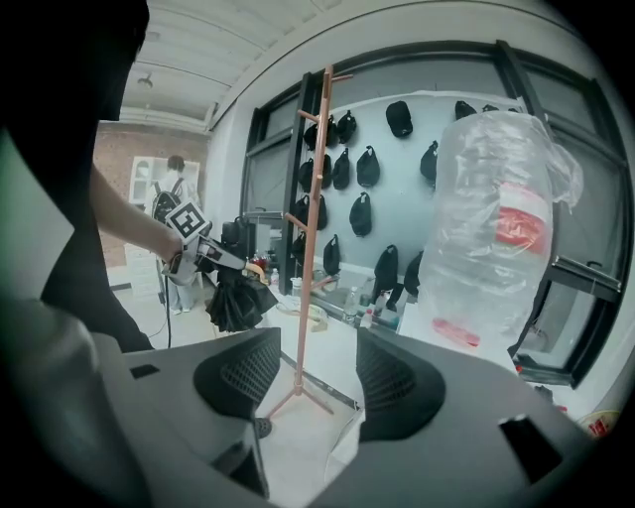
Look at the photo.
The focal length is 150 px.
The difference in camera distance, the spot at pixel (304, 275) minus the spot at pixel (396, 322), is -470 mm.
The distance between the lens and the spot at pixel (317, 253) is 1199 mm.
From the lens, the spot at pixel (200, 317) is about 1344 mm away.
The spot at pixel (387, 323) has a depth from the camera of 1021 mm.
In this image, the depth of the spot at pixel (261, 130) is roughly 1590 mm.
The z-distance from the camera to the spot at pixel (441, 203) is 263 mm.
